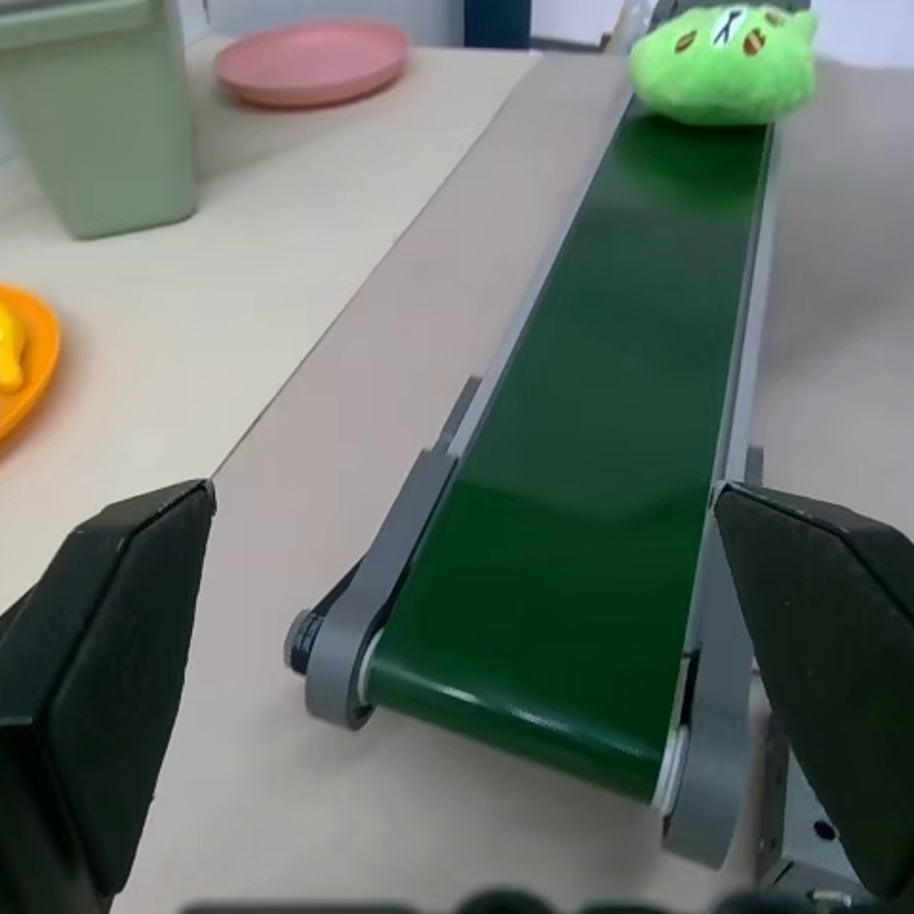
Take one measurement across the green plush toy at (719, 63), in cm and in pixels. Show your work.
Actual size ≈ 9.6 cm
Opposite edges: (631, 60), (813, 67)
Size in the image = √((813 − 631)² + (67 − 60)²) = 182 px
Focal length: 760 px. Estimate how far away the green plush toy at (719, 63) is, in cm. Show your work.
Depth = focal length × actual size / size in the image = 760 × 9.6 / 182 = 40.1 cm
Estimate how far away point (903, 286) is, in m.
0.410
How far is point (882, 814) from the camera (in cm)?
6.9
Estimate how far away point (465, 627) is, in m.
0.210
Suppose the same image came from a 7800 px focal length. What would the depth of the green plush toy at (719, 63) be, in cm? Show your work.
Depth = focal length × actual size / size in the image = 7800 × 9.6 / 182 = 411.4 cm
